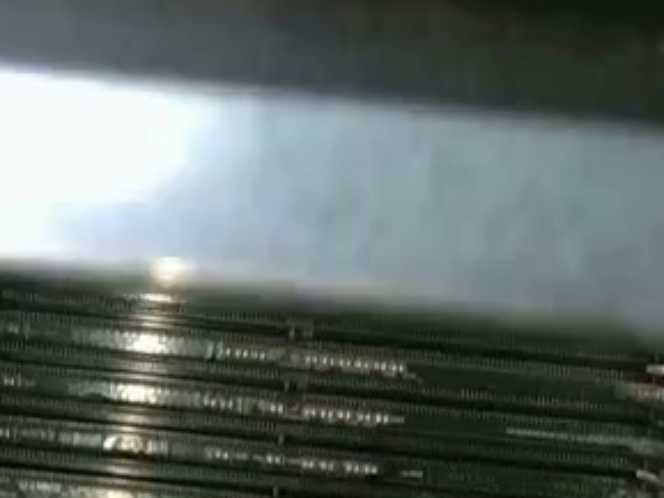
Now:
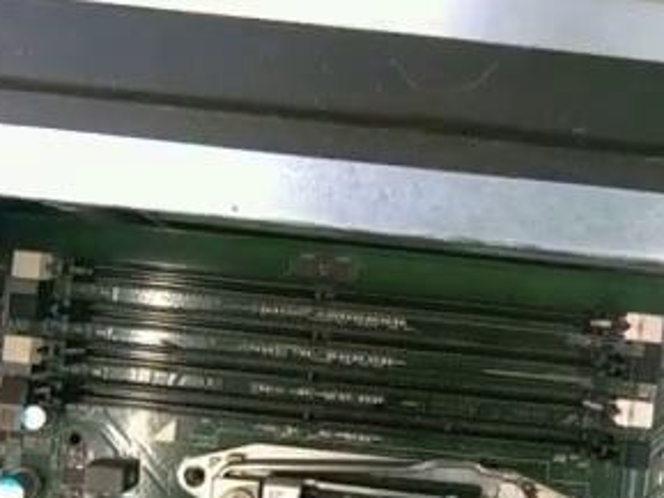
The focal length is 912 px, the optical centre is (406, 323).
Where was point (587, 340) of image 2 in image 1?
[642, 392]
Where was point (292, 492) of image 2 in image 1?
out of view
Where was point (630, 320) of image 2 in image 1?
out of view
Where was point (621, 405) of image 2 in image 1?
out of view
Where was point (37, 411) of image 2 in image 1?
out of view
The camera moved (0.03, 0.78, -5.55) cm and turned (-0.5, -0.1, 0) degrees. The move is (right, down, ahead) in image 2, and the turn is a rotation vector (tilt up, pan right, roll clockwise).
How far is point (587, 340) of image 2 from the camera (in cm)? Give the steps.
Match in image 1: (642, 392)
Lens distortion: small
Corrected for the turn = (642, 392) rotated by (0.5, 0.1, 0) degrees = (644, 384)
Shift in x = 644 - 587 = 57 px
Pixels from centre = 644 - 406 = 238 px
Depth = (focal length × move right - pixels from centre × move ahead) / shift = (912 × 0.03 - 238 × (-5.55)) / 57 = (27.36 - (-1320.9)) / 57 = 1348.26 / 57 = 23.7 cm
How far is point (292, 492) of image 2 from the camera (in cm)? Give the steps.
Match in image 1: out of view, so can't triangulate
Estimated depth ≈ 23.4 cm
